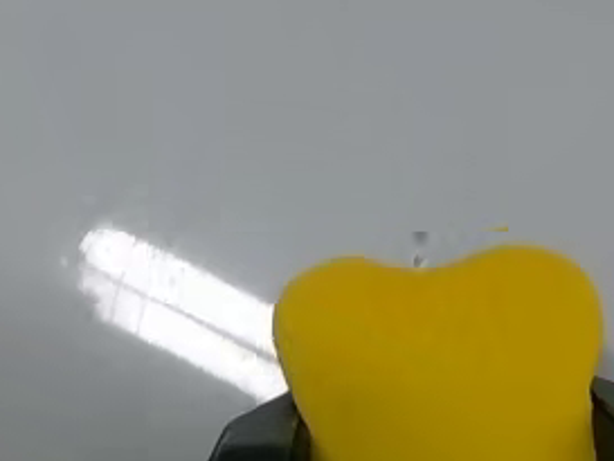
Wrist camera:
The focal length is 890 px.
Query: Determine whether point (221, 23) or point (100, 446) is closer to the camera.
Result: Point (100, 446)
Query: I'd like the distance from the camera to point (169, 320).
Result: 11.7 centimetres
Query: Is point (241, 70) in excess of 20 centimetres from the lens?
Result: No
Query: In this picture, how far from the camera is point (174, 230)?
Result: 12.2 centimetres
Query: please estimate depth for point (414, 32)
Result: 12.8 centimetres
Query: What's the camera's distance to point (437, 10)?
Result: 12.9 centimetres
